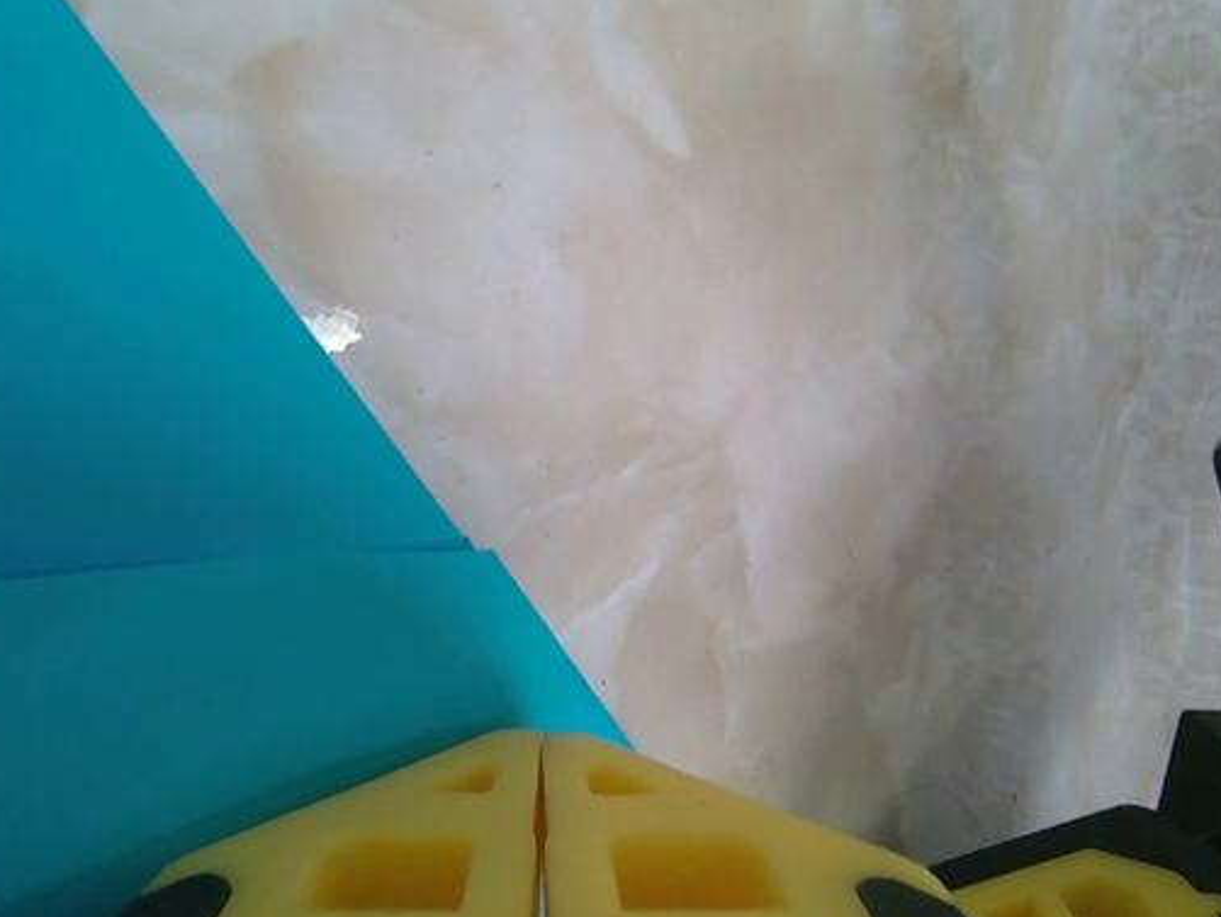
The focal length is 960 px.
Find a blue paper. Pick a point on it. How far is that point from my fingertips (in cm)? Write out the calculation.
Where the fingertips would meet: pixel (542, 778), depth: about 9.4 cm
Blue paper: pixel (44, 370), depth: about 6.7 cm
Ahead = object depth - fingertip depth = 6.7 - 9.4 = -2.7 cm
Right of the fingertips: about -3.5 cm
Down from the fingertips: about -3.8 cm
Total distance = sqrt(ahead^2 + right^2 + down^2) = sqrt((-2.7)^2 + (-3.5)^2 + (-3.8)^2) = 5.8 cm
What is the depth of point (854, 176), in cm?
14.4
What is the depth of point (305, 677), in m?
0.079
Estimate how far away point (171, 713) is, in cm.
7.1
